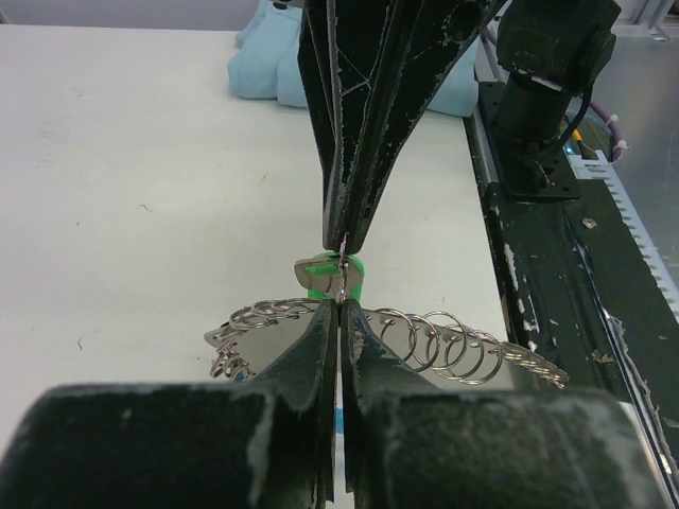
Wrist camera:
> Please tell me the depth of the green tag seen at (355, 278) as seen from the camera. Roughly is fine.
Close to 6 in.
> Could you work out the distance between the green tag seen at (355, 278) and the point at (253, 339)? Roughly is fine.
They're about 2 in apart.
> Give me the depth of the point at (424, 341). Roughly is fine.
Close to 7 in.
> Seen from the camera, which is farther off, the point at (85, 416) or the point at (253, 339)?
The point at (253, 339) is more distant.
> Can you tell how far the point at (318, 45) is from the camera? Roughly is fine.
Approximately 5 in.
> In the actual world, the point at (85, 416) is how far from the point at (318, 45)? Roughly is fine.
Straight line: 5 in.
> Length of the straight line joining the point at (132, 64) and the point at (424, 341)? Roughly is fine.
I get 22 in.
